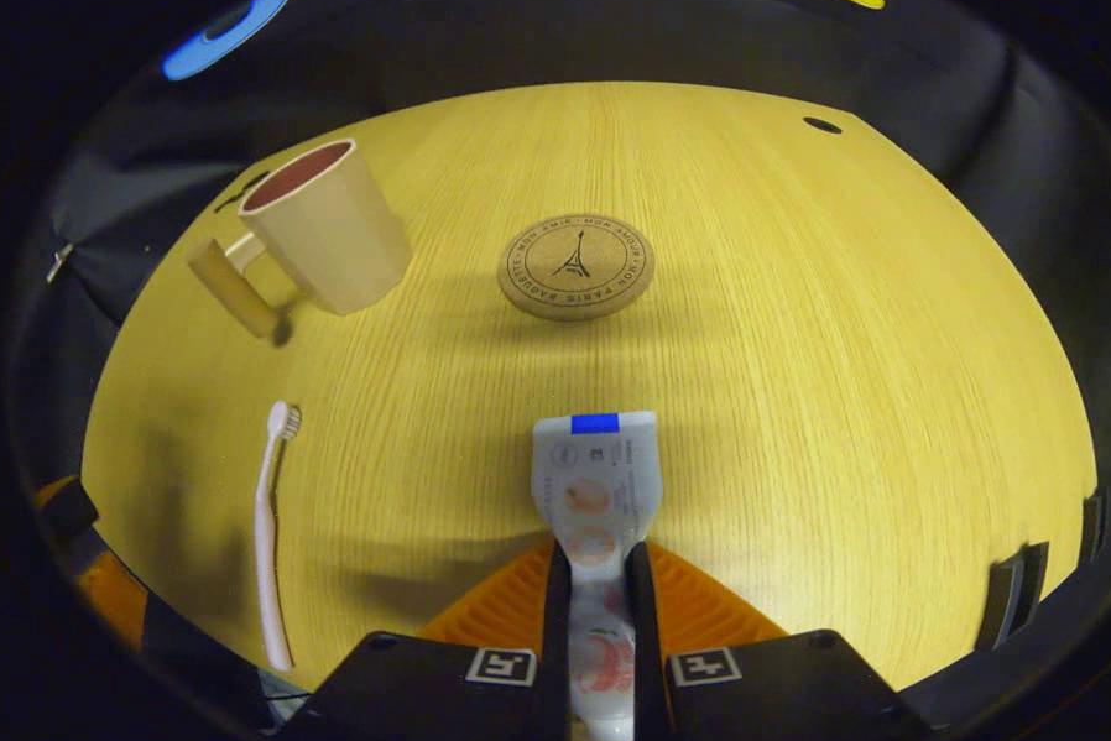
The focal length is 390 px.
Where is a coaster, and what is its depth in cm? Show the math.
Pixel: (575, 272)
Endpoints: (501, 267), (653, 267)
Size in the image = 653 - 501 = 152 px
Real size ≈ 9.3 cm
Depth = focal length × real size / size in the image = 390 × 9.3 / 152 = 23.9 cm
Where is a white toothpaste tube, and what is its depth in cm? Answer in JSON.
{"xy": [598, 462], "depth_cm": 14.0}
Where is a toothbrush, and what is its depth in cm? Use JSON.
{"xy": [283, 415], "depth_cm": 17.4}
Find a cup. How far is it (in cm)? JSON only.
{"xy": [322, 223], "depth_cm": 15.4}
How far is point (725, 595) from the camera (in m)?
0.096
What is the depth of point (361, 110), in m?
0.430
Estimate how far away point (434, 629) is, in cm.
7.9
